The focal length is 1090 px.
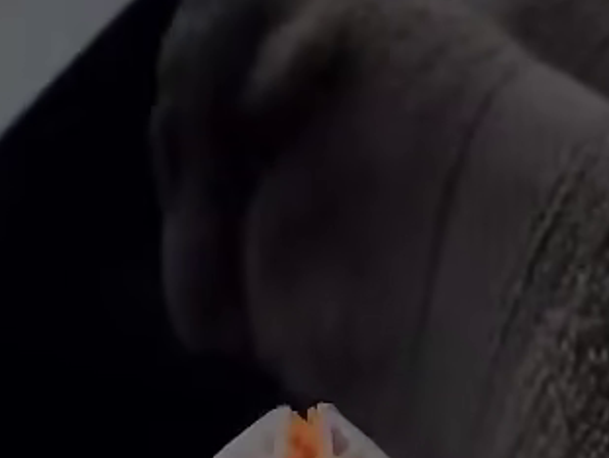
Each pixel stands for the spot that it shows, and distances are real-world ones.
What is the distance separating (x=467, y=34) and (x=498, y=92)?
0.059ft

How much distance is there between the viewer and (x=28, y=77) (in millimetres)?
408

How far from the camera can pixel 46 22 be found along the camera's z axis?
1.382ft

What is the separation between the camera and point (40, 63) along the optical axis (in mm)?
408

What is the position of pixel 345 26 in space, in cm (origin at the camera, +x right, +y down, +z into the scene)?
(0.8, -3.8, 20.1)

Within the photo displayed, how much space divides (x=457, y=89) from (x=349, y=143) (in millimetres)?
24

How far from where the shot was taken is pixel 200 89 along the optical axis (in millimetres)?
215

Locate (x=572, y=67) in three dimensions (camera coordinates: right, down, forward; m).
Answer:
(0.049, -0.030, 0.190)

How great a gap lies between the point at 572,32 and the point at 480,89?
2.4 centimetres

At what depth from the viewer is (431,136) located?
18.7 cm

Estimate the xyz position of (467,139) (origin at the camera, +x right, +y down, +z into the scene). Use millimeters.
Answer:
(28, -15, 182)

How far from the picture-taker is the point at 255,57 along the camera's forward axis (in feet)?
0.686

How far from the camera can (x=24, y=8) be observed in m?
0.442

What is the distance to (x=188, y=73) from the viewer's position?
21.7 centimetres

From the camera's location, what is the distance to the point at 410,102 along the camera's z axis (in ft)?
0.629
